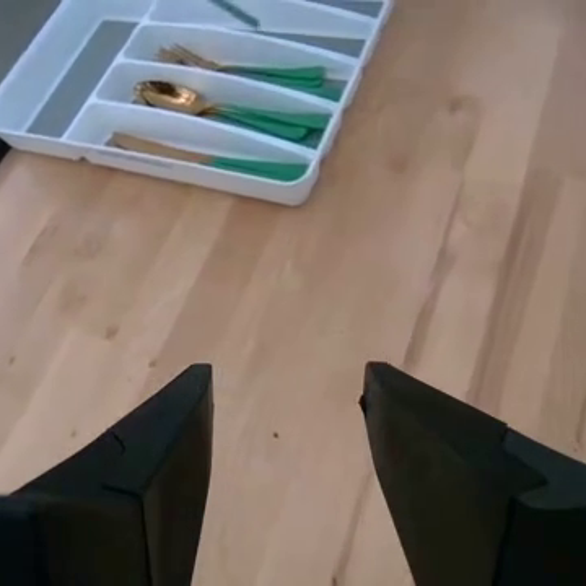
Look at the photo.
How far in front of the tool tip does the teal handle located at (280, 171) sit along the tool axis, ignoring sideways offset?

Looking down the gripper's axis, the fingertips are behind the teal handle located at (280, 171) by 39.6 centimeters.

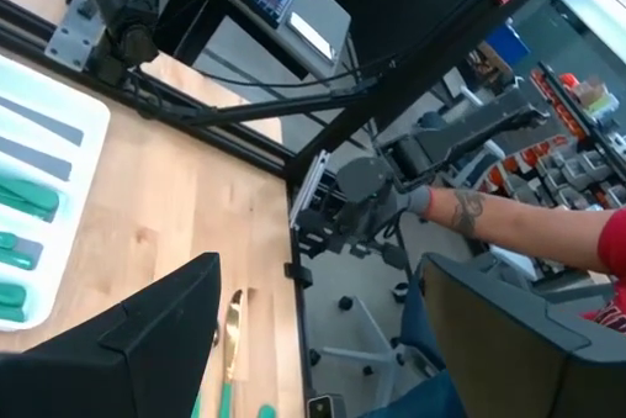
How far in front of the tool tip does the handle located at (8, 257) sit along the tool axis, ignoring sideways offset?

Looking down the gripper's axis, the fingertips are behind the handle located at (8, 257) by 25.2 centimeters.

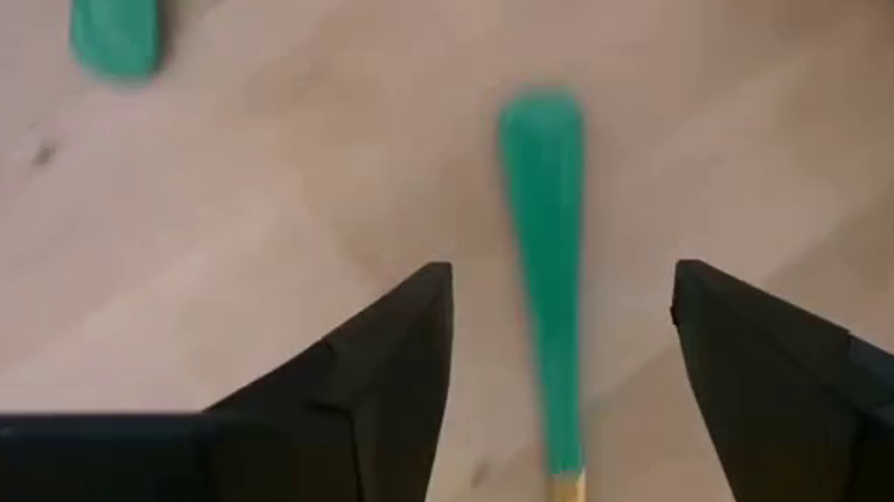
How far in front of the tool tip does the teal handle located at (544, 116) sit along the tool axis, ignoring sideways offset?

Looking down the gripper's axis, the fingertips are behind the teal handle located at (544, 116) by 5.1 centimeters.

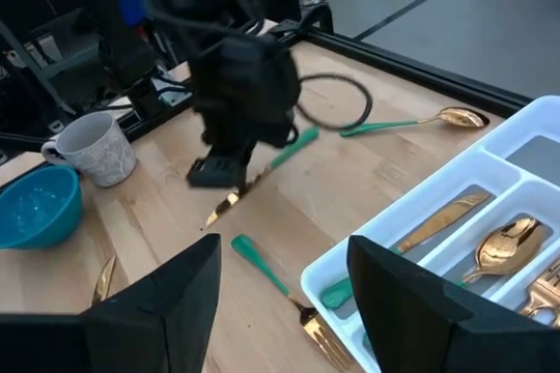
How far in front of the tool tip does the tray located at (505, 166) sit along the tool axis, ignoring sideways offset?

Looking down the gripper's axis, the fingertips are behind the tray located at (505, 166) by 24.8 centimeters.

